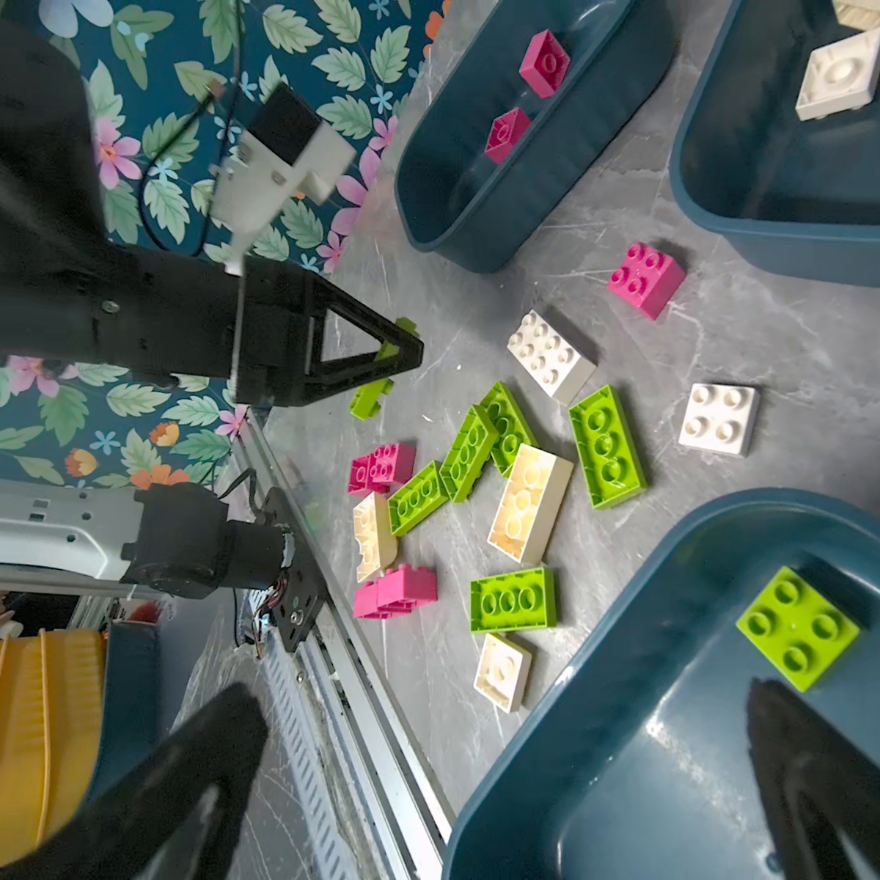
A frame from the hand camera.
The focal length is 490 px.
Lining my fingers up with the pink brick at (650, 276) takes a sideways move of 9.3 centimetres to the right.
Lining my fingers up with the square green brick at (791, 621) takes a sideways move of 11.6 centimetres to the right.
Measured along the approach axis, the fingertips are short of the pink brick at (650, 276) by 23.1 centimetres.
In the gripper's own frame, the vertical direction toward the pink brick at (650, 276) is up.
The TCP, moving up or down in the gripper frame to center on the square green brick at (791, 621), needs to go 6.2 centimetres down.
